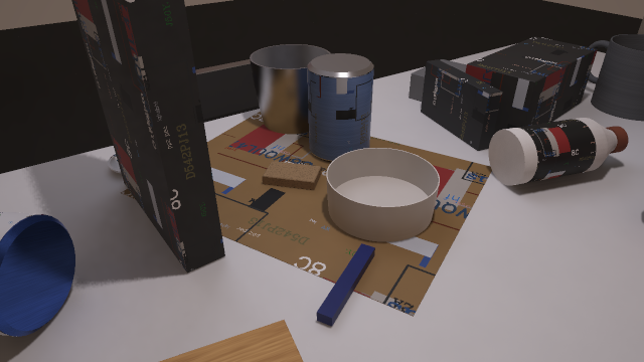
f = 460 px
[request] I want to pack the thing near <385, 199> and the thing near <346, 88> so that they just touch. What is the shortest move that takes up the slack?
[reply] 3.9 cm
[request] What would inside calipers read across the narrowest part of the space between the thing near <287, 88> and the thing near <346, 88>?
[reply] 1.5 cm
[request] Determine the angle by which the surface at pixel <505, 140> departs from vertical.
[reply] 0°
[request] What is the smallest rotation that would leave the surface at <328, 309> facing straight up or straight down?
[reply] 0°
